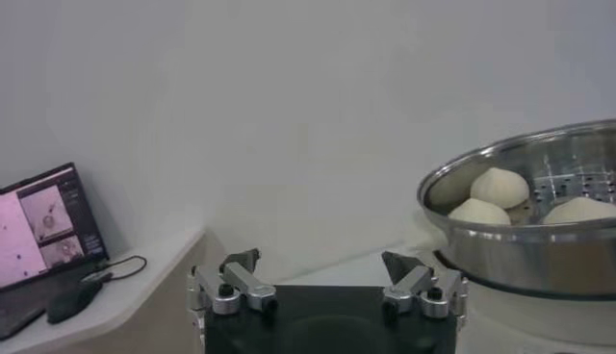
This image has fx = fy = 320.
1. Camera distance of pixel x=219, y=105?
71.2 cm
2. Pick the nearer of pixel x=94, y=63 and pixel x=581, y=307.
Pixel x=581, y=307
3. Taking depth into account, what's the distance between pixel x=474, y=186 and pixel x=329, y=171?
32.2 cm
